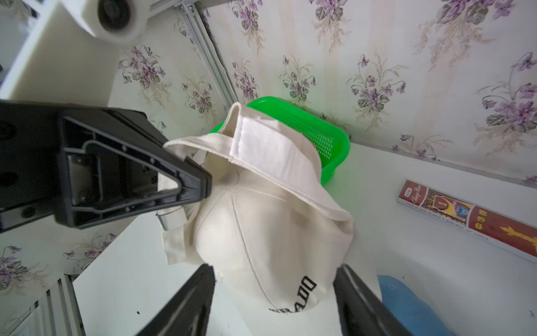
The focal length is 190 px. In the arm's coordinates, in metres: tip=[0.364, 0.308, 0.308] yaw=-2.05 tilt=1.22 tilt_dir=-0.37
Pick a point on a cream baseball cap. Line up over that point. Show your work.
Cream baseball cap: at (269, 229)
Going straight down, the gripper lands at: (296, 301)
Gap right in the picture ≈ -0.010 m
Gap up in the picture ≈ 0.037 m
Picture right, in the arm's axes = (cos(yaw), sin(yaw)) = (cos(-2.05), sin(-2.05)) = (-0.461, -0.887)
Picture up, in the arm's axes = (-sin(yaw), cos(yaw)) = (0.887, -0.461)
Move = gap right · picture right + gap up · picture up = -0.010 · (-0.461, -0.887) + 0.037 · (0.887, -0.461) = (0.037, -0.008) m
Goal = tip + move = (0.364, 0.308) + (0.037, -0.008) = (0.401, 0.300) m
Length of the move = √(0.037² + (-0.008)²) = 0.038 m
Lined up to begin with (within 0.02 m)? 0.038 ≥ 0.02, so no
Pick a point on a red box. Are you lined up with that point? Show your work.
Red box: at (491, 229)
Going straight down, the gripper lands at: (296, 301)
Gap right in the picture ≈ 0.298 m
Gap up in the picture ≈ 0.116 m
Picture right, in the arm's axes = (cos(yaw), sin(yaw)) = (cos(-2.05), sin(-2.05)) = (-0.461, -0.887)
Picture up, in the arm's axes = (-sin(yaw), cos(yaw)) = (0.887, -0.461)
Move = gap right · picture right + gap up · picture up = 0.298 · (-0.461, -0.887) + 0.116 · (0.887, -0.461) = (-0.034, -0.318) m
Goal = tip + move = (0.364, 0.308) + (-0.034, -0.318) = (0.330, -0.010) m
Length of the move = √((-0.034)² + (-0.318)²) = 0.320 m
Lined up (within 0.02 m)? 0.320 ≥ 0.02, so no
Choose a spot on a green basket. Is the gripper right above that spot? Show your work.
Green basket: at (331, 141)
Going straight down, the gripper lands at: (296, 301)
Gap right in the picture ≈ 0.084 m
Gap up in the picture ≈ 0.329 m
Picture right, in the arm's axes = (cos(yaw), sin(yaw)) = (cos(-2.05), sin(-2.05)) = (-0.461, -0.887)
Picture up, in the arm's axes = (-sin(yaw), cos(yaw)) = (0.887, -0.461)
Move = gap right · picture right + gap up · picture up = 0.084 · (-0.461, -0.887) + 0.329 · (0.887, -0.461) = (0.253, -0.226) m
Goal = tip + move = (0.364, 0.308) + (0.253, -0.226) = (0.617, 0.082) m
Length of the move = √(0.253² + (-0.226)²) = 0.339 m
Lined up (within 0.02 m)? 0.339 ≥ 0.02, so no
